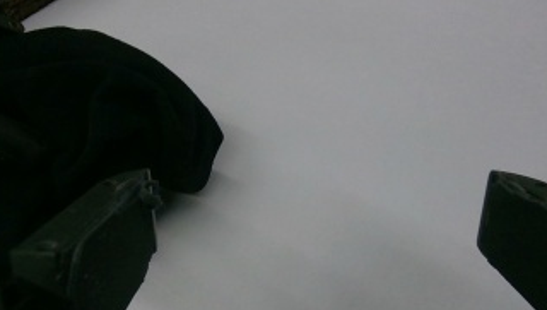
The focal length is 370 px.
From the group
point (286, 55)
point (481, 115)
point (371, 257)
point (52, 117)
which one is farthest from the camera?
point (286, 55)

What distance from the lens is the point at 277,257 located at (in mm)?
205

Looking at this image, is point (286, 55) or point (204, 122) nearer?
point (204, 122)

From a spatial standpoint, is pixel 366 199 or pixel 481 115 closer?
pixel 366 199

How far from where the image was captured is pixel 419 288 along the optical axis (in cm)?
18.6

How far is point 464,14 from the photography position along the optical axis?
31.5 centimetres

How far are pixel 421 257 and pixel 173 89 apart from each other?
0.520 feet

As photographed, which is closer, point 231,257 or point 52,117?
point 52,117

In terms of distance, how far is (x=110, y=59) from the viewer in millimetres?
180

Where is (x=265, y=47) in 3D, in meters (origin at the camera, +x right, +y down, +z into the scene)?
(-0.006, -0.091, 0.317)

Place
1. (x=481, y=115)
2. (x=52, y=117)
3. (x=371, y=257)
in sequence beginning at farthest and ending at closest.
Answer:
(x=481, y=115), (x=371, y=257), (x=52, y=117)

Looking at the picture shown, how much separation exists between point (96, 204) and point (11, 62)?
0.14 meters

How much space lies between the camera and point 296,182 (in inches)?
9.16

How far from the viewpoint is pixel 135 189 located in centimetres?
8.5

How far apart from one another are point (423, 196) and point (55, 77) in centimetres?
20.2

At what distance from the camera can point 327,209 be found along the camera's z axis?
0.22 metres

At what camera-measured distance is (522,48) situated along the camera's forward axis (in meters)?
0.28

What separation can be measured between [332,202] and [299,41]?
157mm

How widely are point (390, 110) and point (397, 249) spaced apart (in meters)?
0.10

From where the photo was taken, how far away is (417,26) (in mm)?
312

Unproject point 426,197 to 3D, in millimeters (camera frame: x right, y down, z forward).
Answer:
(91, 25, 217)

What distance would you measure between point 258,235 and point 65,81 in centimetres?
12.5

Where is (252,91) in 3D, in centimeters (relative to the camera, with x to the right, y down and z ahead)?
(-1.6, -4.8, 28.5)
